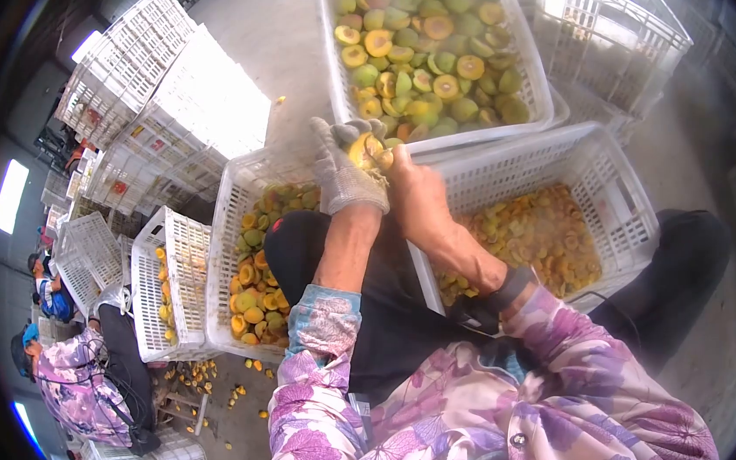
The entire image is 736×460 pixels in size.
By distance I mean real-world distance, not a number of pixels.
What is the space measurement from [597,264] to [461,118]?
1.751 feet

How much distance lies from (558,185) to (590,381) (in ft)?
1.99

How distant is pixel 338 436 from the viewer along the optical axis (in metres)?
0.20

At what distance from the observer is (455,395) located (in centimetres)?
27.3

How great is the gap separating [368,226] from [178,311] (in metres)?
0.67

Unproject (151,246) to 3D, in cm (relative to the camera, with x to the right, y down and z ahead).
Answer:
(-88.6, 6.8, 82.7)

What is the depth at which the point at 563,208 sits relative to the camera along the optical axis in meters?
0.58

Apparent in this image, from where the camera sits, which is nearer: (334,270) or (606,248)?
(334,270)

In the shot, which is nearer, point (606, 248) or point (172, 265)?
point (606, 248)

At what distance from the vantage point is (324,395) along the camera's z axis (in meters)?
0.24

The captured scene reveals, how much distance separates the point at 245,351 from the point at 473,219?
66.6 centimetres

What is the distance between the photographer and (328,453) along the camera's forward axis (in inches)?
6.74

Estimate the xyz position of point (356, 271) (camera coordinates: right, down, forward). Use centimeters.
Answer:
(-1.3, 4.6, 29.8)

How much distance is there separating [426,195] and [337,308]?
16.0 centimetres

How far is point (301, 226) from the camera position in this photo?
1.109 ft

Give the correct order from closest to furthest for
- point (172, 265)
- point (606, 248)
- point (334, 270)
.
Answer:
point (334, 270) → point (606, 248) → point (172, 265)

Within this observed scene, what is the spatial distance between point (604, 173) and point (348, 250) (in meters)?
0.60

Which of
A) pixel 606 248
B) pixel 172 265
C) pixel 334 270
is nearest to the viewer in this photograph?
pixel 334 270

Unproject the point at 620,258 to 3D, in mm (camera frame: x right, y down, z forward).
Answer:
(601, 71, 427)

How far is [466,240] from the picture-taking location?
11.61 inches

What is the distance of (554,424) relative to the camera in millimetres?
136

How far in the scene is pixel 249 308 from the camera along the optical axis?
0.60 metres
